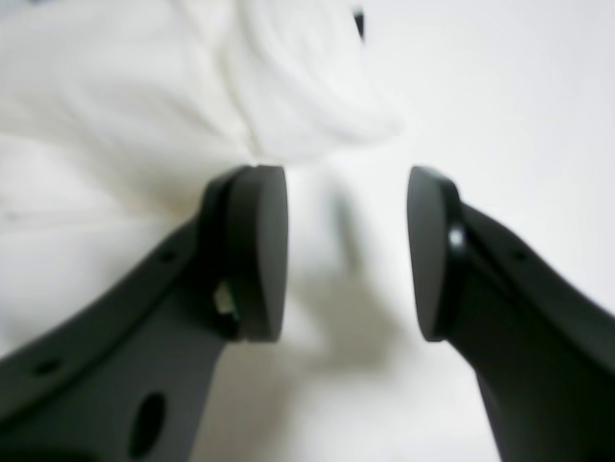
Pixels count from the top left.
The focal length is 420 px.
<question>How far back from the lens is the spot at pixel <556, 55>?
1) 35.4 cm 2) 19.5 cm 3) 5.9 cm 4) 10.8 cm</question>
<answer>2</answer>
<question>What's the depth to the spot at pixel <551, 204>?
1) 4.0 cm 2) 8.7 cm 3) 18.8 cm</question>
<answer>3</answer>
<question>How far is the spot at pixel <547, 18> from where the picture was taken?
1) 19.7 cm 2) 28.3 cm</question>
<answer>1</answer>
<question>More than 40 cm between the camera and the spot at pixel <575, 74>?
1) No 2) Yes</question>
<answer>1</answer>
